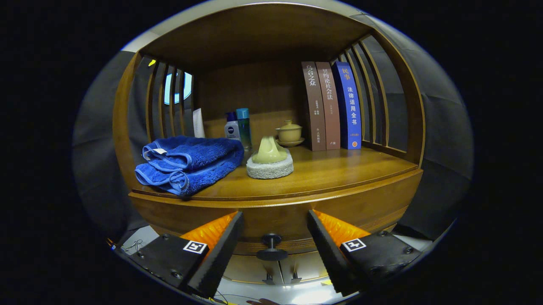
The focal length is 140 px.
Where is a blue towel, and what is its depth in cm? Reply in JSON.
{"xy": [189, 161], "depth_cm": 16.0}
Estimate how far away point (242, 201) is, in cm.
14.3
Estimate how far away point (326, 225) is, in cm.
10.0
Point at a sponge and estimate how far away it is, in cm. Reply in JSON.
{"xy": [261, 170], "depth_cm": 18.9}
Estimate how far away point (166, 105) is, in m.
0.26
